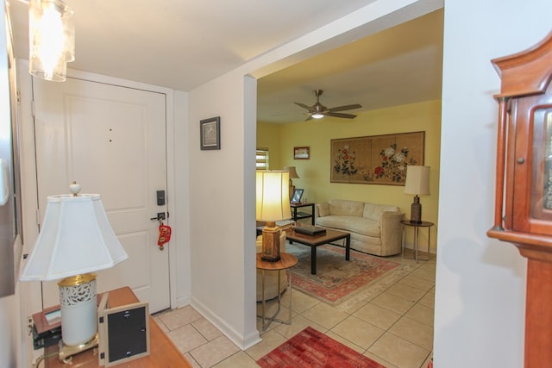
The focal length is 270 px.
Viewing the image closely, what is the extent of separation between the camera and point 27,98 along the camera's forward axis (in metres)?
1.95

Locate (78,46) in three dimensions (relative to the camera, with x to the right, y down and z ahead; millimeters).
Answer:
(-1265, -876, 1743)

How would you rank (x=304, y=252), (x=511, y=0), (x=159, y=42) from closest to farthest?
1. (x=511, y=0)
2. (x=159, y=42)
3. (x=304, y=252)

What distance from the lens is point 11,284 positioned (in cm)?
75

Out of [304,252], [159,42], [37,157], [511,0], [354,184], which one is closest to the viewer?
[511,0]

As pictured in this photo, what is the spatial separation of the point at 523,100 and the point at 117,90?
2665 millimetres

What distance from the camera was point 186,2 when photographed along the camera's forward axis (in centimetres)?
129

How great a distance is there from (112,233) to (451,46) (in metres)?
1.45

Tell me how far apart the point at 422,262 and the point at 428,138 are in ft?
6.26

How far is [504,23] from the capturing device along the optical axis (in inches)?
35.2

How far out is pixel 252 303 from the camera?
2189mm

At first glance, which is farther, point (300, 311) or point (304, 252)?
point (304, 252)

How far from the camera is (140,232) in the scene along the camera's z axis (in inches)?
99.7

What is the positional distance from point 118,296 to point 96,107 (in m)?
1.61

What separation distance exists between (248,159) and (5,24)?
1495 millimetres

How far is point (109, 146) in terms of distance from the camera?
2.33 meters

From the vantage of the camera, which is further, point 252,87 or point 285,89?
point 285,89

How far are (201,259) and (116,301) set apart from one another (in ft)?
4.18

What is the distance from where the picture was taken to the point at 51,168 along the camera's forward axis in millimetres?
2086

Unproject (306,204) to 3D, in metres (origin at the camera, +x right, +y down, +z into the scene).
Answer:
(0.63, 0.43, 5.64)

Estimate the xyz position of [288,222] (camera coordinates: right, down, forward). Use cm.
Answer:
(21, 64, 450)

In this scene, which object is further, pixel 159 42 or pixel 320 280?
pixel 320 280

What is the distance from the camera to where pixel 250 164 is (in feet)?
6.88
